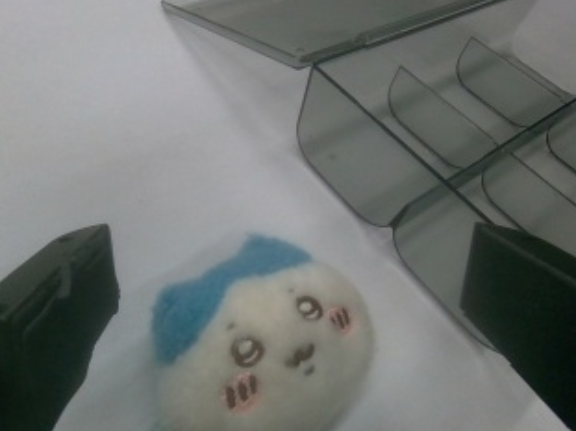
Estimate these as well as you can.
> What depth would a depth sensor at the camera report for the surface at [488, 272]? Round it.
Approx. 3 inches
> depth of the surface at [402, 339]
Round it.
Approx. 6 inches
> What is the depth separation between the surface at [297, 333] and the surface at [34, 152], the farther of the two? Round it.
Approx. 2 inches
